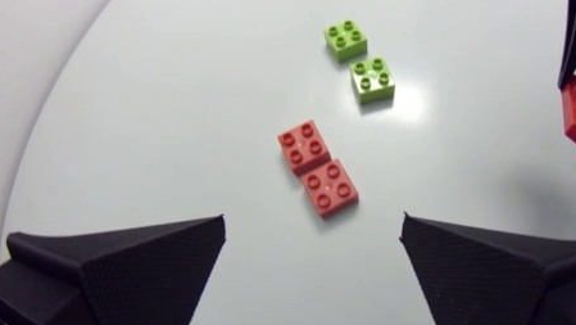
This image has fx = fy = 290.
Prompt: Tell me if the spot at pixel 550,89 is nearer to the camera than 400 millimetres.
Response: Yes

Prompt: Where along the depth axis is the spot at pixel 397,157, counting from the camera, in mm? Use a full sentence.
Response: The camera is separated from the spot at pixel 397,157 by 217 millimetres.

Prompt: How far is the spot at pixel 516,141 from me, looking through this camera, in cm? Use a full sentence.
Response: Looking through the camera, the spot at pixel 516,141 is about 19.1 centimetres away.

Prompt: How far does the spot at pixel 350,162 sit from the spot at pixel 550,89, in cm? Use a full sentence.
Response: From the spot at pixel 550,89 to the spot at pixel 350,162 it is 22.2 centimetres.

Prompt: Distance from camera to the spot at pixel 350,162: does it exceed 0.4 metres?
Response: No

